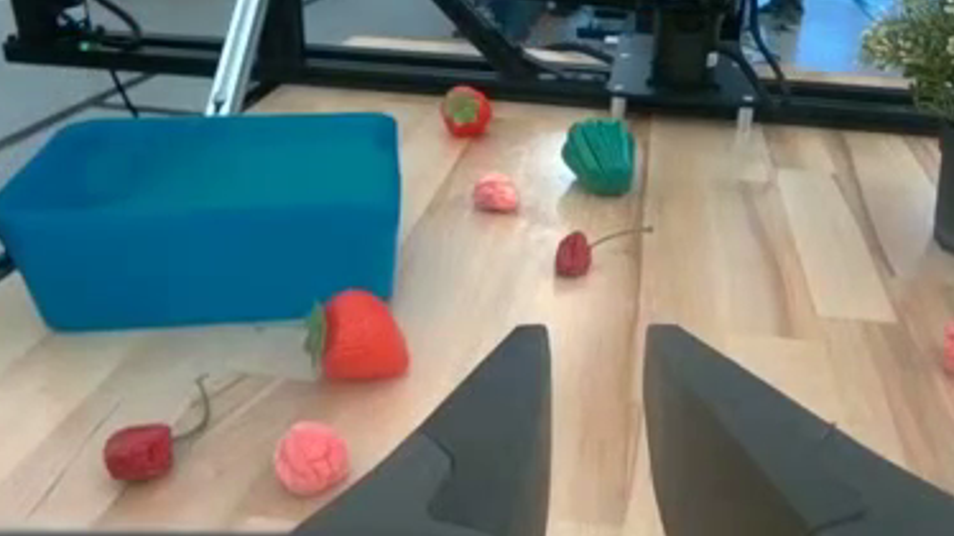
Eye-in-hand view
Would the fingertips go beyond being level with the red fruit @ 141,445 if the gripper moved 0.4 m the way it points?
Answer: yes
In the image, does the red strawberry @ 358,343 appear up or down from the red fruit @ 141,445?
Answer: up
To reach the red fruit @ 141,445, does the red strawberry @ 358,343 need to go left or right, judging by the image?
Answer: left
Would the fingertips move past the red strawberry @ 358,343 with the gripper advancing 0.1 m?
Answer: no
